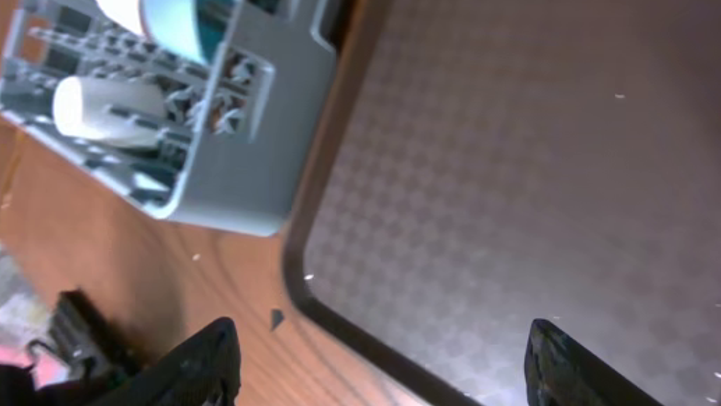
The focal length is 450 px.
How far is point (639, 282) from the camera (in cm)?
23.3
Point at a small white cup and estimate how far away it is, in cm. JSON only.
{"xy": [84, 96], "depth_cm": 41.9}
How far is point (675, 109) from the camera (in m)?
0.235
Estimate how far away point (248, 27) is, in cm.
31.4
